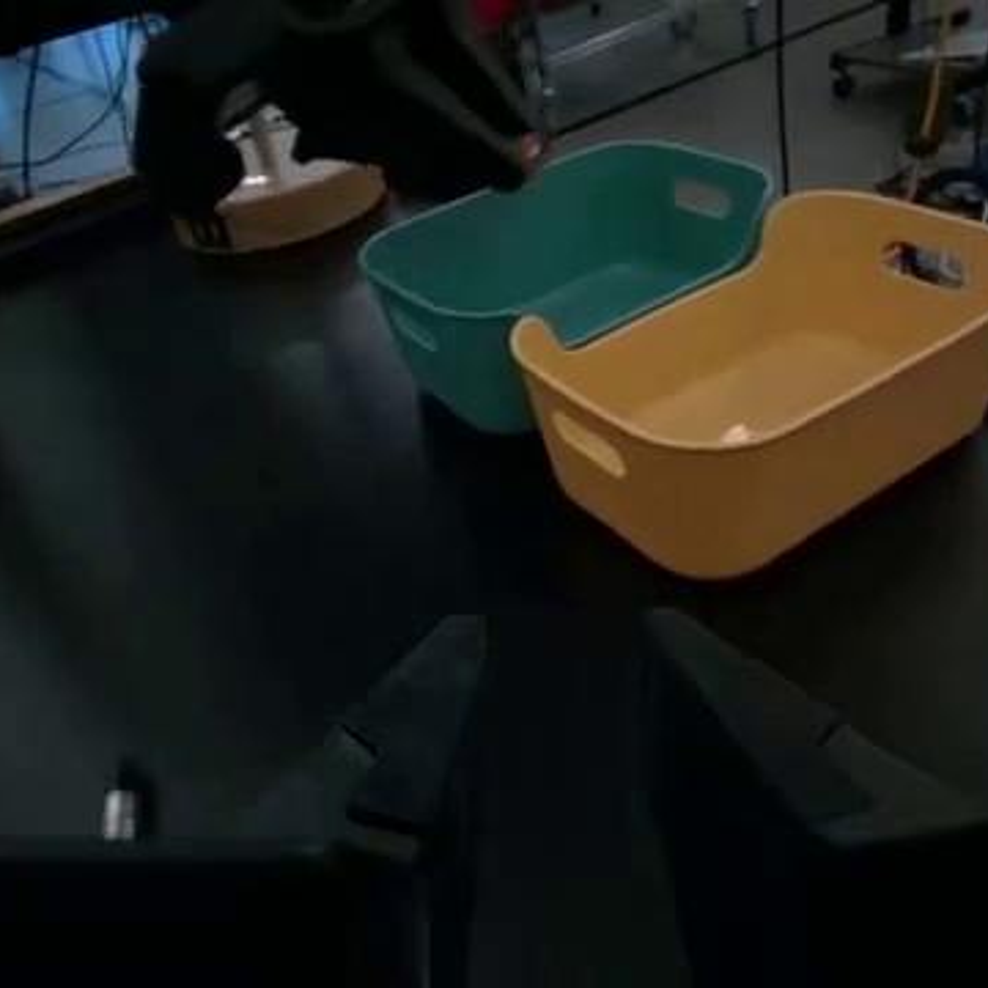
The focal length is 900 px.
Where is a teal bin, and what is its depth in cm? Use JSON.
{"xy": [574, 251], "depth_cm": 42.8}
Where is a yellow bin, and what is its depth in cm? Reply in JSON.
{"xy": [758, 402], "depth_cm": 33.4}
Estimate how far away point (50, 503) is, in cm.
36.7
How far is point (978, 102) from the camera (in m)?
2.45
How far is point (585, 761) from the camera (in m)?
0.23
